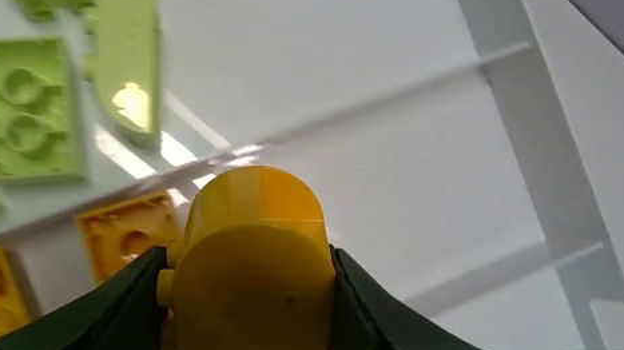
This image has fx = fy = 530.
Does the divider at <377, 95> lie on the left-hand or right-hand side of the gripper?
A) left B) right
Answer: B
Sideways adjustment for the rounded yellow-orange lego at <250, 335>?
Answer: 0.2 centimeters right
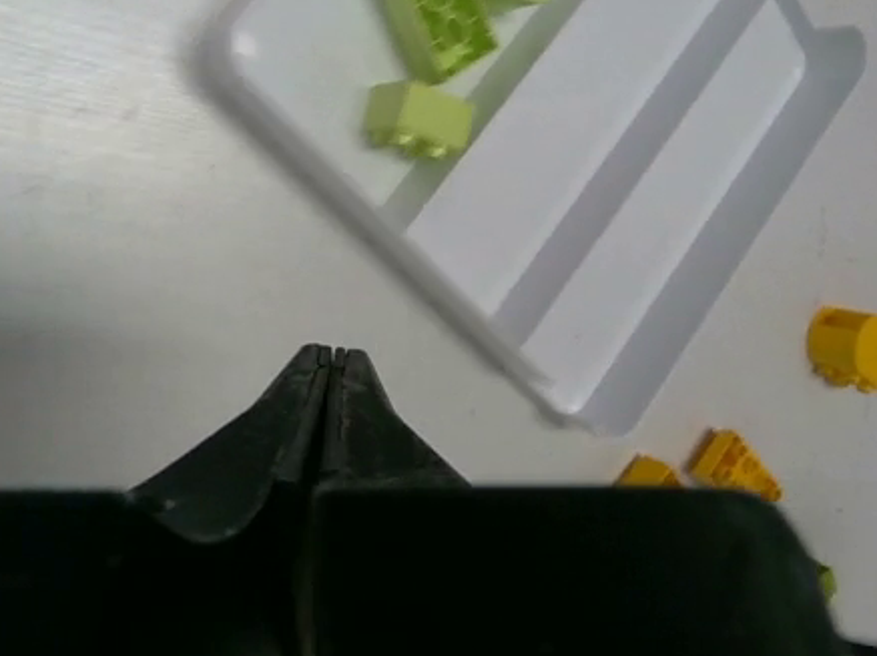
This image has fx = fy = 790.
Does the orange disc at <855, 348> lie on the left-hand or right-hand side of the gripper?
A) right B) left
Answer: A
